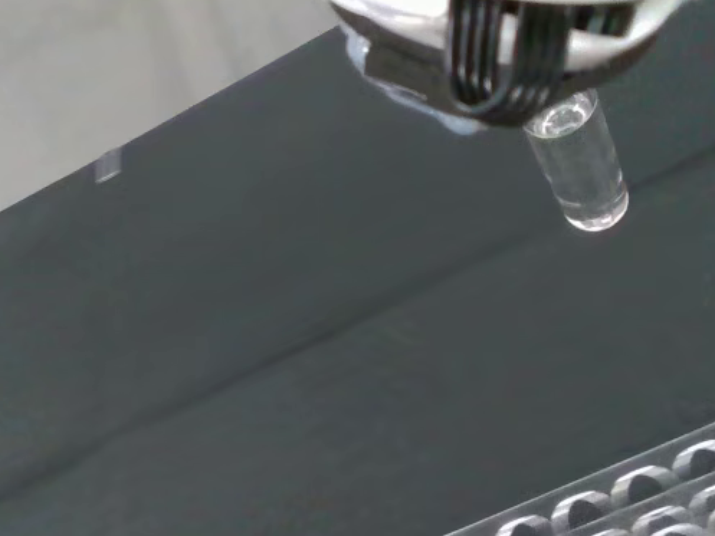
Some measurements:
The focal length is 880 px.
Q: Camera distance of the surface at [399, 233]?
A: 56.7 centimeters
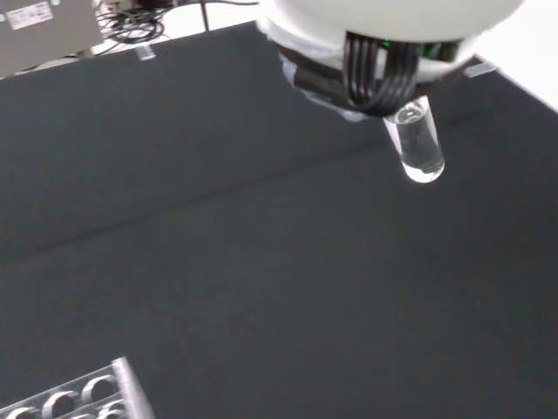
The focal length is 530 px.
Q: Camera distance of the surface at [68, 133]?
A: 62.8 centimeters
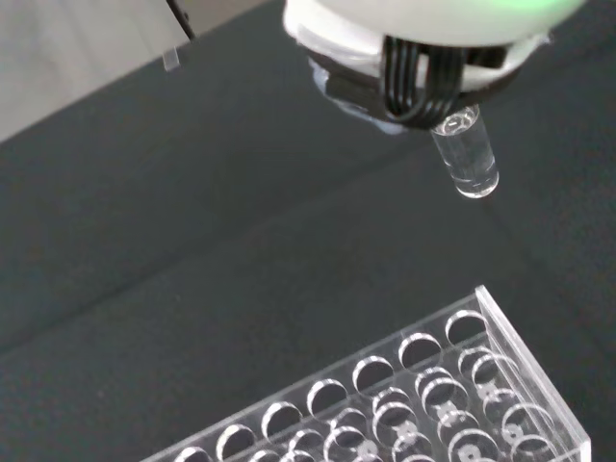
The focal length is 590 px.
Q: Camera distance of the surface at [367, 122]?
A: 49.6 centimeters
